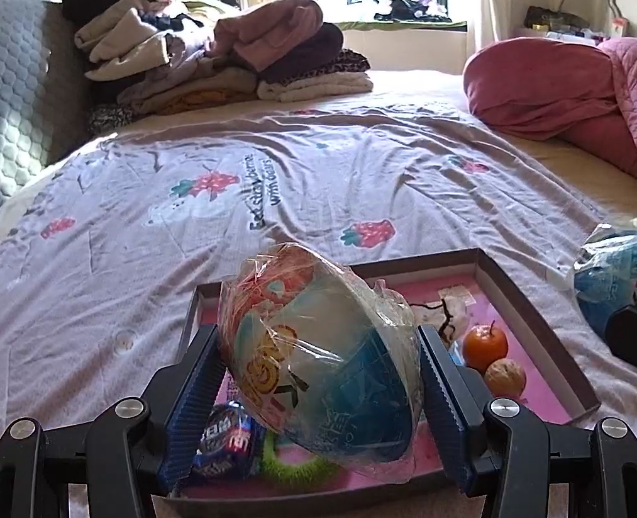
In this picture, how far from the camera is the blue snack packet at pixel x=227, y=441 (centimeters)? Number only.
21.8
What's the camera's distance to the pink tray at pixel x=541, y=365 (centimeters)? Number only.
28.5
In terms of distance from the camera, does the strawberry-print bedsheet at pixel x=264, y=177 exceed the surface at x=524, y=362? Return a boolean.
True
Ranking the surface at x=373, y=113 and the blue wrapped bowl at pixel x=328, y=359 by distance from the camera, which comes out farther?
surface at x=373, y=113
